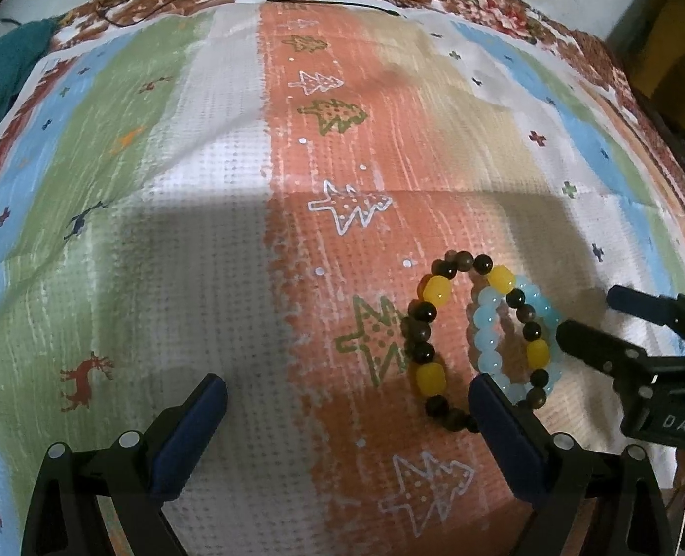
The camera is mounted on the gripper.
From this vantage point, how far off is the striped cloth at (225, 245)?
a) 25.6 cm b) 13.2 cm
b) 13.2 cm
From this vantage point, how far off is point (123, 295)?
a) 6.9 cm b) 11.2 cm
b) 11.2 cm
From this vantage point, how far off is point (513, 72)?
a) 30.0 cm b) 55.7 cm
a) 30.0 cm
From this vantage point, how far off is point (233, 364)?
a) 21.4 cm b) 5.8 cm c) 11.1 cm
c) 11.1 cm
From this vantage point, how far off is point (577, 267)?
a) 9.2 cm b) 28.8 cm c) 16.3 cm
c) 16.3 cm
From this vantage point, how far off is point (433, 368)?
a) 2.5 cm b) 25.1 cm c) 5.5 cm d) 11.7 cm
d) 11.7 cm
